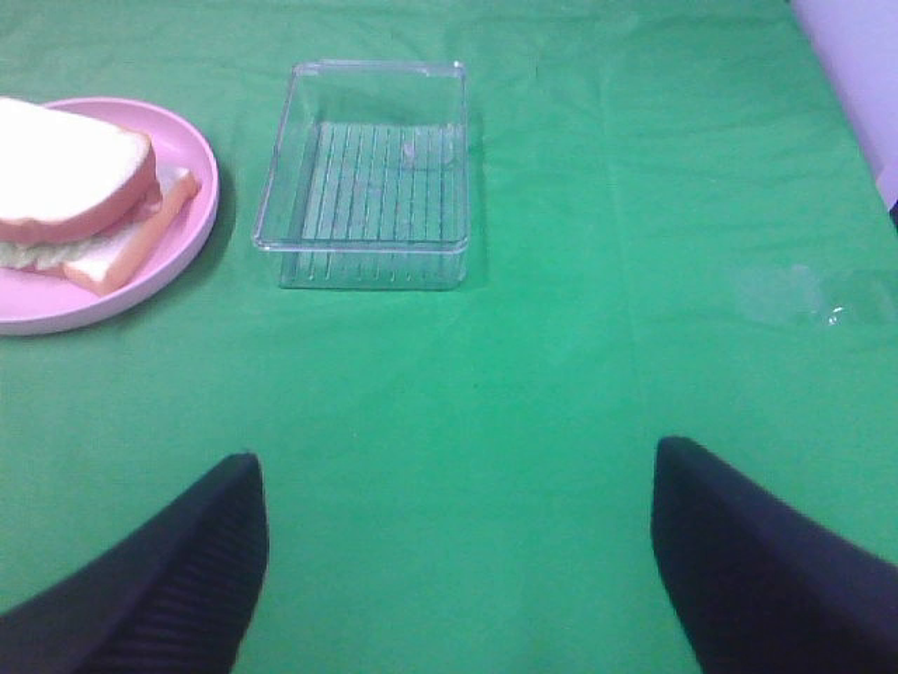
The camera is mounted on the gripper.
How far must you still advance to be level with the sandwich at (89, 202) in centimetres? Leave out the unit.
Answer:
33.6
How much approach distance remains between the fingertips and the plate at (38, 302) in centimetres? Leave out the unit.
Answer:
31.6
